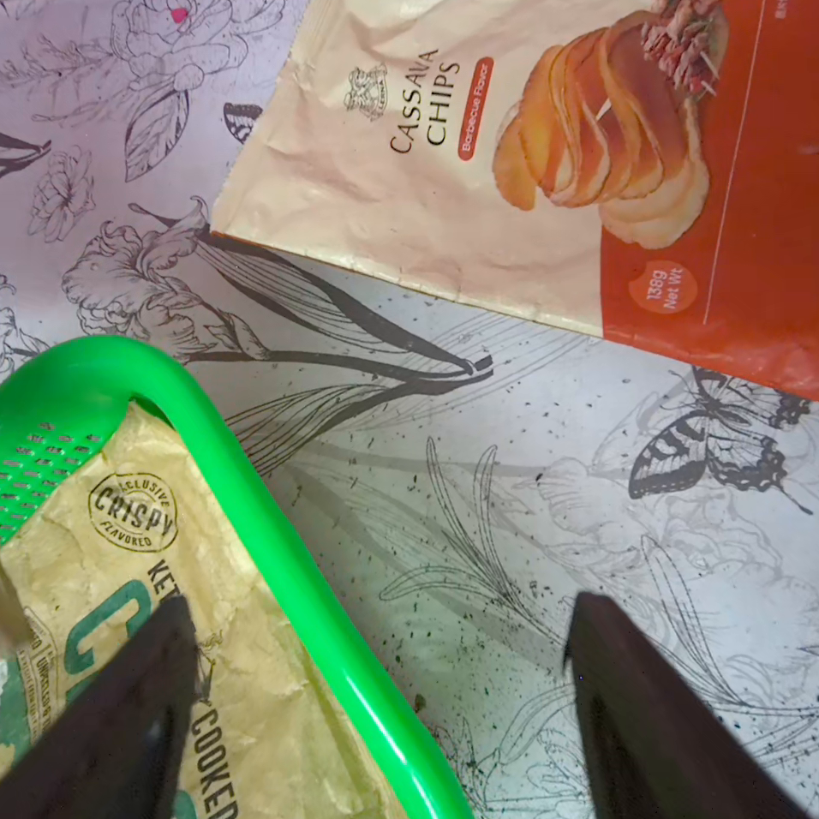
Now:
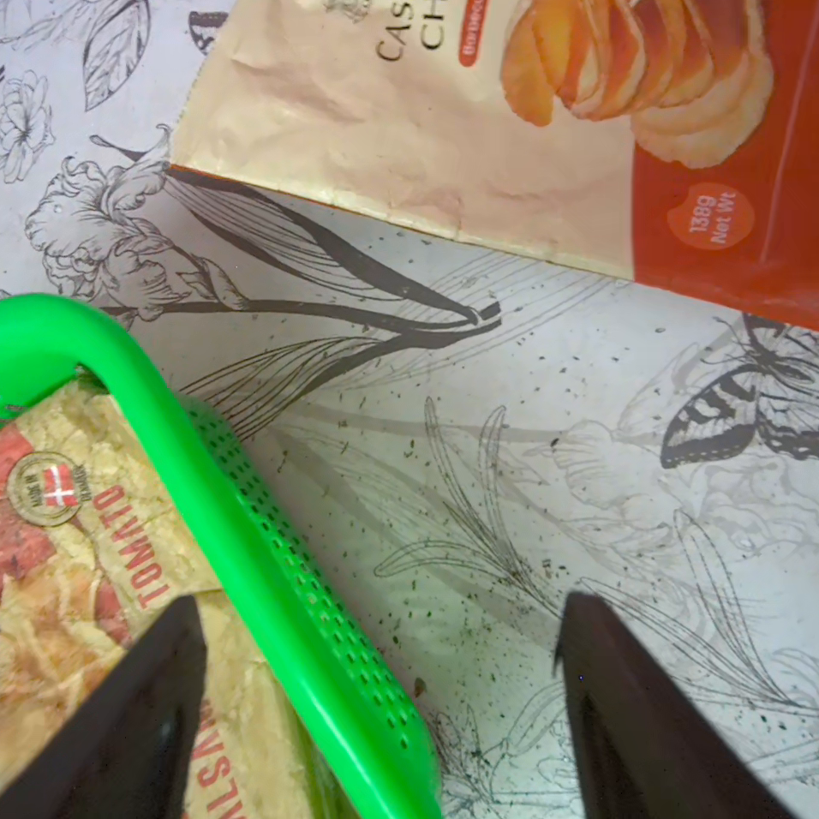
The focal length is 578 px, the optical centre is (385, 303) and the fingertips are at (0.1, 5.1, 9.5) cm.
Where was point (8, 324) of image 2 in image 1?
[77, 360]
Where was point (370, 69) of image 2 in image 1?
[384, 159]
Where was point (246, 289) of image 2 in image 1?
[267, 341]
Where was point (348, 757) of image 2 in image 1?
[394, 755]
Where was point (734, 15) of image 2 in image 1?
[677, 131]
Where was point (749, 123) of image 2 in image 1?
[691, 215]
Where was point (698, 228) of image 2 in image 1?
[654, 296]
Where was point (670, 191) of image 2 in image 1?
[631, 266]
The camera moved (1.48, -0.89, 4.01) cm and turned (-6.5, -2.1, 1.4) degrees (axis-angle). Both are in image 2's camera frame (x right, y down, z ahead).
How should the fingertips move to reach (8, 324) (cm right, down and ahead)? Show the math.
Match in image 1: (77, 360)
Lens distortion: small
Corrected for the turn = (77, 360) rotated by (6.5, 2.1, -1.4) degrees = (106, 301)
Shift in x = 106 - 8 = 98 px
Pixels from centre = 106 - 385 = -279 px
Depth = (focal length * move right - pixels from centre * move ahead) / shift = (578 * 1.48 - (-279) * 4.01) / 98 = (855.44 - (-1118.79)) / 98 = 1974.23 / 98 = 20.1 cm
Right of the camera = (x - centre x) * depth / focal length = (8 - 385) * 20.1 / 578 = -13.1 cm
Down from the camera = (y - centre y) * depth / focal length = (324 - 303) * 20.1 / 578 = 0.7 cm
Offset = (right, down, depth) - fingertips = (-13.1, 0.7, 20.1) - (0.1, 5.1, 9.5) = (-13.2, -4.4, 10.6) cm
Between the fingers? no
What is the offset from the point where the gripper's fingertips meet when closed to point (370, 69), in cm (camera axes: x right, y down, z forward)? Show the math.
Match in image 1: (384, 159)
Lens distortion: small
Corrected for the turn = (384, 159) rotated by (6.5, 2.1, -1.4) degrees = (401, 87)
Shift in x = 401 - 370 = 31 px
Pixels from centre = 401 - 385 = 16 px
Depth = (focal length * move right - pixels from centre * move ahead) / shift = (578 * 1.48 - 16 * 4.01) / 31 = (855.44 - 64.16) / 31 = 791.28 / 31 = 25.5 cm
Right of the camera ≈ -0.6 cm
Down from the camera ≈ -9.6 cm
Offset = (right, down, depth) - fingertips = (-0.6, -9.6, 25.5) - (0.1, 5.1, 9.5) = (-0.7, -14.7, 16.0) cm
Between the fingers? no
